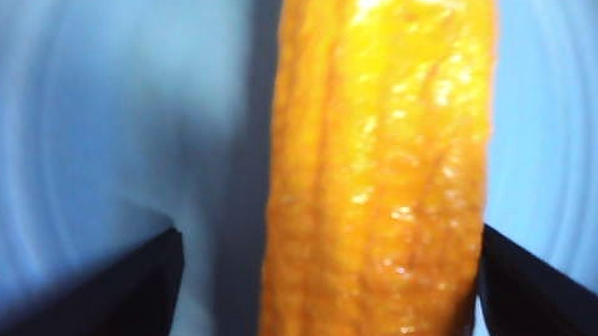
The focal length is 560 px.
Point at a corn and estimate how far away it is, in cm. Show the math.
Pixel: (376, 181)
Opposite edges: (270, 150), (487, 164)
Span in pixels = √((487 - 270)² + (164 - 150)²) = 217 px
Real span ≈ 4.4 cm
Depth = focal length × real span / span in pixels = 560 × 4.4 / 217 = 11.4 cm
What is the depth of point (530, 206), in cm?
18.6
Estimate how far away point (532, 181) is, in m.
0.19
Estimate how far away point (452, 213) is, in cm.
10.8
